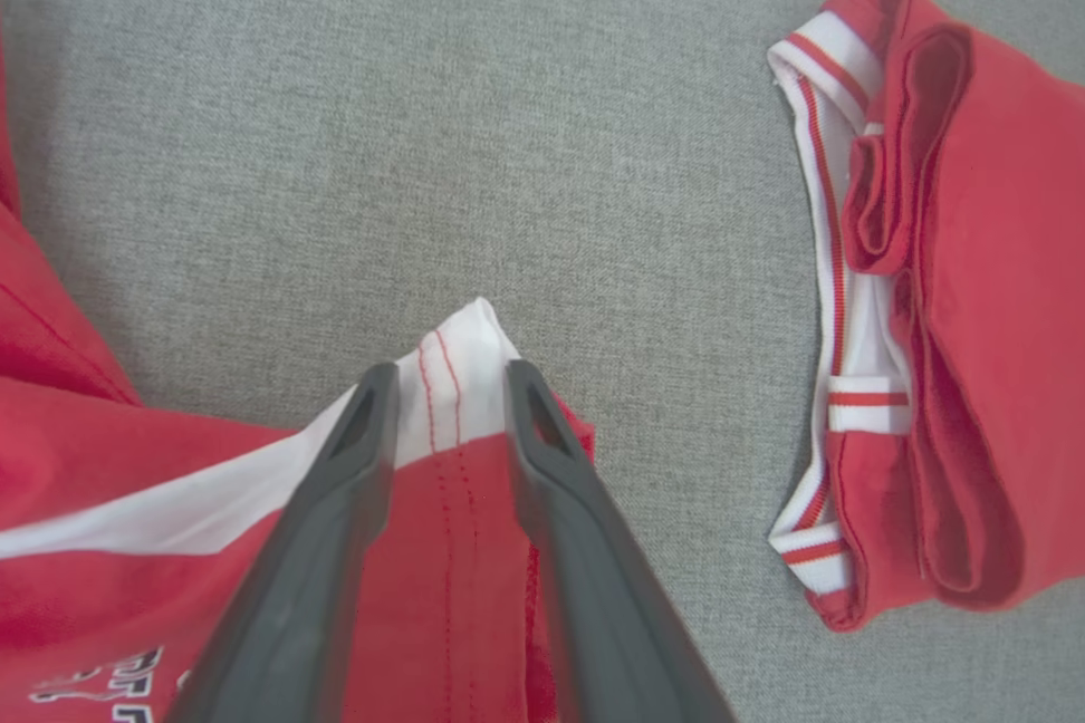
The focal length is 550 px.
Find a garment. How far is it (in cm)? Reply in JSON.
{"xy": [991, 479], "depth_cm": 13.1}
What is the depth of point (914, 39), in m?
0.139
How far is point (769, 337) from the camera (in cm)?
16.0
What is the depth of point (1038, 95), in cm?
14.0
